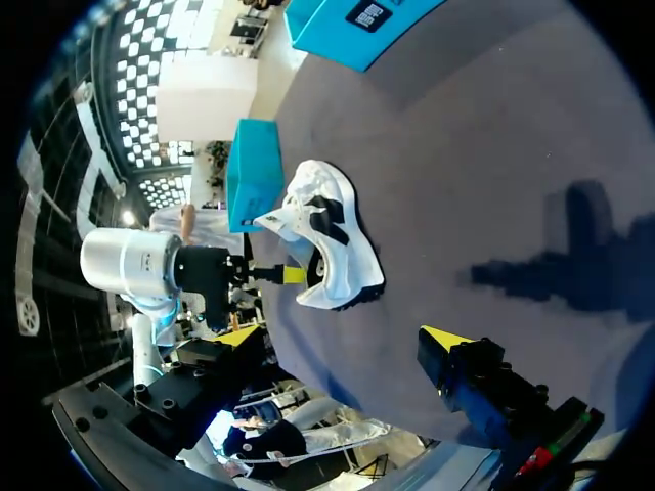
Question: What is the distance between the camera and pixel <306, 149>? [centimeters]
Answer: 48.2 centimeters.

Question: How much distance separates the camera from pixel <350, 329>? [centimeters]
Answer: 40.7 centimeters.

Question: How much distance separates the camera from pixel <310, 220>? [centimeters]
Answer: 31.5 centimeters.

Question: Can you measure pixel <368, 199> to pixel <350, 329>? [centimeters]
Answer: 25.0 centimeters.

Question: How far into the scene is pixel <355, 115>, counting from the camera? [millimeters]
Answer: 326 millimeters.

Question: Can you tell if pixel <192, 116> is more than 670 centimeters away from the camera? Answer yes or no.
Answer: No.

